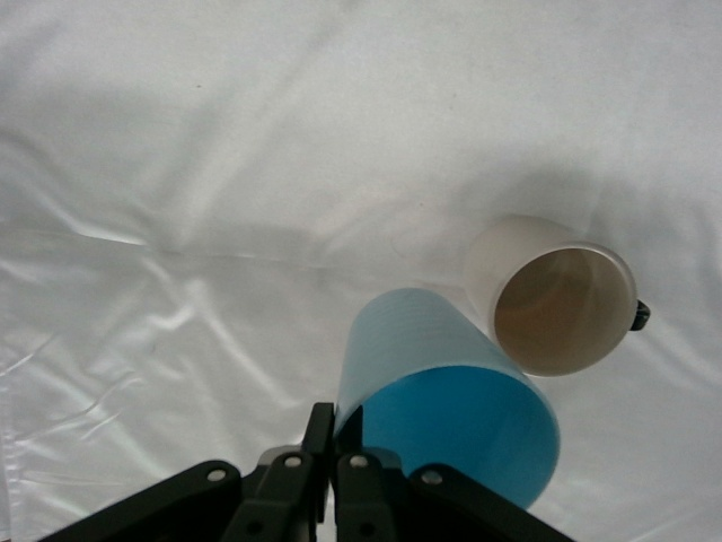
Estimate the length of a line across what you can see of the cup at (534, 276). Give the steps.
Real size: about 11.3 cm
Endpoints: (489, 231), (609, 351)
Size in pixels = sqrt((609 - 489)^2 + (351 - 231)^2) = 170 px
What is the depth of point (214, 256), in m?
0.339
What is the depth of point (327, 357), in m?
0.375
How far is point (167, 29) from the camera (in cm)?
28.2
